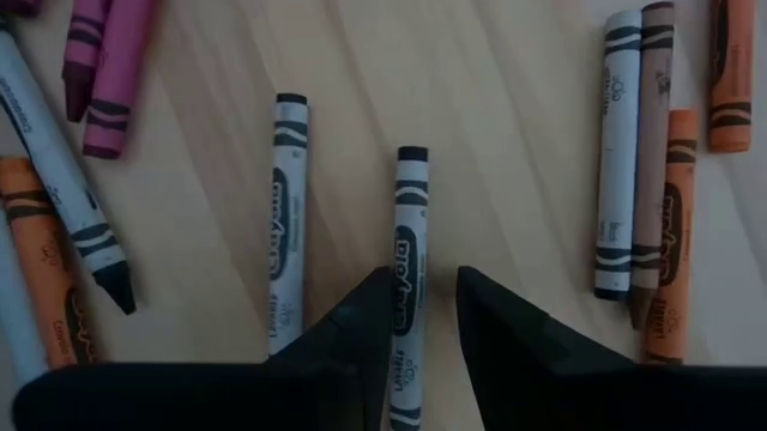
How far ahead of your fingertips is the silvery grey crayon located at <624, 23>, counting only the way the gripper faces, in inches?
About 0.8 inches.

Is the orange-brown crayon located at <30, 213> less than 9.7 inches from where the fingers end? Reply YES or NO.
YES.

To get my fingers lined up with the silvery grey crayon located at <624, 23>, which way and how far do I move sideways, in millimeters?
Right by 53 millimeters.

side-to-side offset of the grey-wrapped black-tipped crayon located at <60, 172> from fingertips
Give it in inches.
Left by 3.5 inches.

